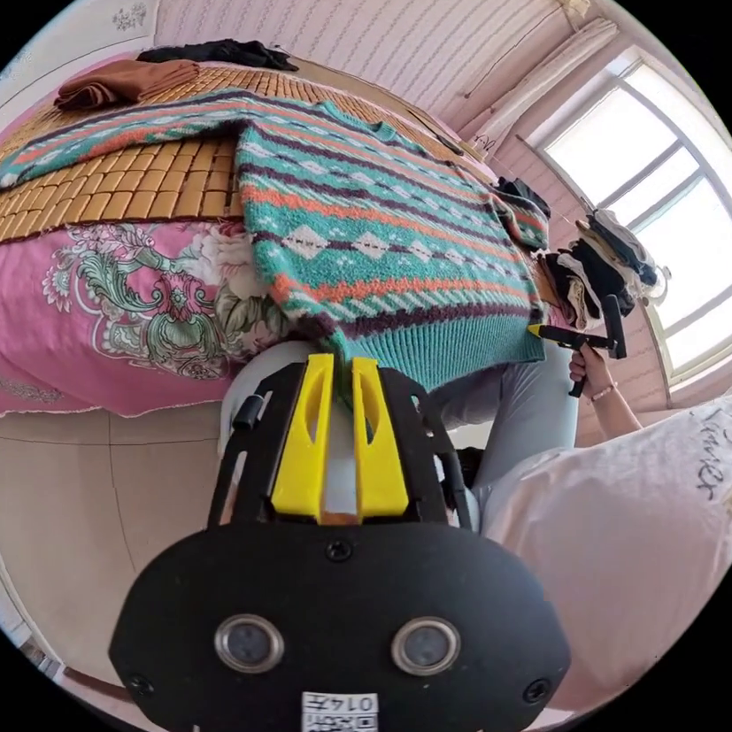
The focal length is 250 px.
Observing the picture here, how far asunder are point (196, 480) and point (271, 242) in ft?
1.951

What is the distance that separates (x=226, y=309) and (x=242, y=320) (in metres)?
0.017

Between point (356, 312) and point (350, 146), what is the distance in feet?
1.078

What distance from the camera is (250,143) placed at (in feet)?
0.625

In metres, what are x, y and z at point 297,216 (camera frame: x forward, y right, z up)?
(0.203, -0.063, 0.140)

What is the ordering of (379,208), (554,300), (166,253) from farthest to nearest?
(554,300) > (379,208) > (166,253)

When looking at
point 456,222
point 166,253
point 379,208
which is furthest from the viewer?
point 456,222

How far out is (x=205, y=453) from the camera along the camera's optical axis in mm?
518

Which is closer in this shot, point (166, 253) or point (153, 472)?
point (166, 253)

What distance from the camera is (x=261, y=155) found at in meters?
0.197

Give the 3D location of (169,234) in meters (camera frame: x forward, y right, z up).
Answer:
(0.151, -0.165, 0.111)

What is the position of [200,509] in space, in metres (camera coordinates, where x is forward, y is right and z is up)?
(0.468, -0.397, -0.357)

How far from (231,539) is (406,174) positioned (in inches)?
20.45

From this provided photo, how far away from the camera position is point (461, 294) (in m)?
0.316

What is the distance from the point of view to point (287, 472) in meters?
0.068

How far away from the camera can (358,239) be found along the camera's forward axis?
23.9 centimetres

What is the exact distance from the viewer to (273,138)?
0.220 m

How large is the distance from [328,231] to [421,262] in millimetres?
123

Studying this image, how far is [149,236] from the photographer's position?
14.0 centimetres

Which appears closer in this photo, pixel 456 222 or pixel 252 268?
pixel 252 268

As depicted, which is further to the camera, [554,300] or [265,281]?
[554,300]

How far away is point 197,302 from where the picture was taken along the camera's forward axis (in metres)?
0.166

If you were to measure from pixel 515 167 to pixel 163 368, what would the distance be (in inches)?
99.34
